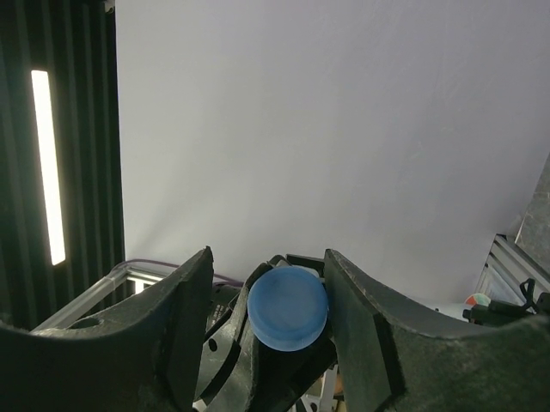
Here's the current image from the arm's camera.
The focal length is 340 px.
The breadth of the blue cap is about 0.031 metres.
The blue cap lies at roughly 0.130 metres from the camera.
